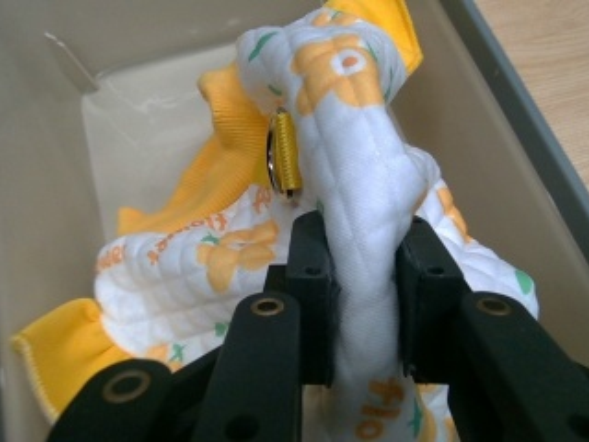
So how far away from us is the quilted garment at <359, 166> in this picture?
[A] 128 millimetres [B] 81 millimetres [C] 51 millimetres

B

What's the spatial distance between the quilted garment at <359, 166> and the grey bin at <560, 185>?
[A] 23 millimetres [B] 90 millimetres [C] 46 millimetres [D] 12 millimetres

B

I'd like to know which is nearer the camera: the spot at pixel <94, 50> or the spot at pixel <560, 186>.
[A] the spot at pixel <560, 186> [B] the spot at pixel <94, 50>

A

